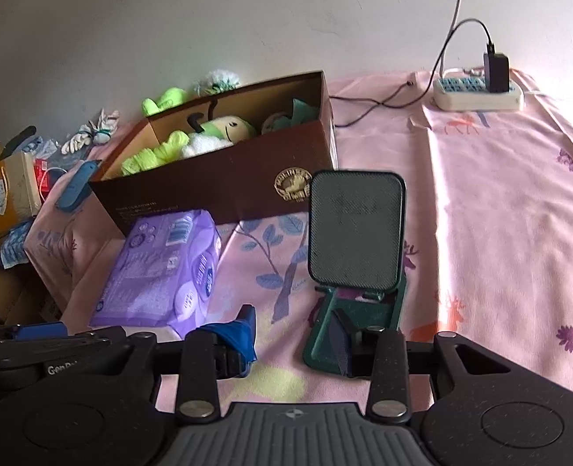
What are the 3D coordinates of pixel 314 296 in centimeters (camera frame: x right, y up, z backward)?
(2.5, -5.7, -28.9)

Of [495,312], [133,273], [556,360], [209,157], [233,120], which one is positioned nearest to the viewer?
[556,360]

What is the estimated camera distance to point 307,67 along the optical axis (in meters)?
0.682

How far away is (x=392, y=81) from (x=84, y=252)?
0.685 meters

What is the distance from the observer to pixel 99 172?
1.281 feet

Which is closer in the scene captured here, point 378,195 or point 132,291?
point 378,195

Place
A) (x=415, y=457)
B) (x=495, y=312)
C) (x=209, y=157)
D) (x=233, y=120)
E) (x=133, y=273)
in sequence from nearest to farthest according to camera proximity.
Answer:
(x=415, y=457)
(x=495, y=312)
(x=133, y=273)
(x=209, y=157)
(x=233, y=120)

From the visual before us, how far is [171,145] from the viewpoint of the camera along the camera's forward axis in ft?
1.280

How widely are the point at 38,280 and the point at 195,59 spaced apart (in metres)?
1.025

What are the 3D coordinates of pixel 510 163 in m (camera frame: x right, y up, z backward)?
(0.289, 0.090, -0.345)

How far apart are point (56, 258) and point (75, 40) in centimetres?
63.9

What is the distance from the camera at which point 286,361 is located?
0.247 metres

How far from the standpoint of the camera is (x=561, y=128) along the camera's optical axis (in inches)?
14.22

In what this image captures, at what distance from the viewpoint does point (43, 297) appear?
3.398ft

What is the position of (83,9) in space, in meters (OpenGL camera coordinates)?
(-0.565, 0.615, -0.613)

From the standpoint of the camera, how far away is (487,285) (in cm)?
24.3

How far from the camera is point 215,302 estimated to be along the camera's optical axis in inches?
12.36

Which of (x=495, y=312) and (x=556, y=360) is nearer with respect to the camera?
(x=556, y=360)

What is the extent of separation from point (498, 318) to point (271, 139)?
0.261 metres

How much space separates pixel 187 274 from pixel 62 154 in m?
0.846

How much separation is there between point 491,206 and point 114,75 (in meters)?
0.943

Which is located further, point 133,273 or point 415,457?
point 133,273

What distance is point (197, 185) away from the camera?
34.7cm
